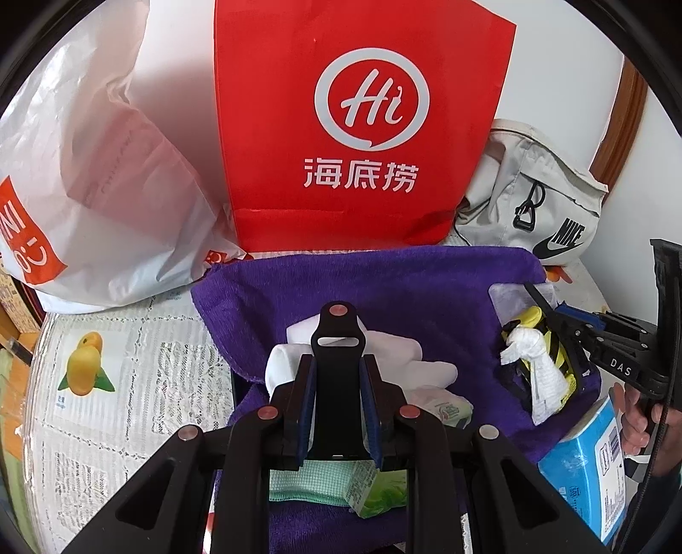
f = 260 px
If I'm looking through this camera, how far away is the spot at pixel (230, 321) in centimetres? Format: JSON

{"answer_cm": 16.5}

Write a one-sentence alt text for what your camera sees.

A gripper reaches over a cluttered tabletop with assorted items on a cloth and several bags standing behind it.

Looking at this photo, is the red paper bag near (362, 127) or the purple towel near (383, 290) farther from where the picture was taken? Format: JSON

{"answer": "purple towel"}

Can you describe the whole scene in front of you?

My black gripper is over a table covered with a cloth printed with writing and fruit, where a purple towel holds white bundled items, a green packet and a black-and-yellow item. Behind it stand a white plastic bag, a red Haidilao bag and a Nike bag. On the right, a hand is next to another black gripper-like device, near a blue and white package.

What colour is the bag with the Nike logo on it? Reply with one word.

White

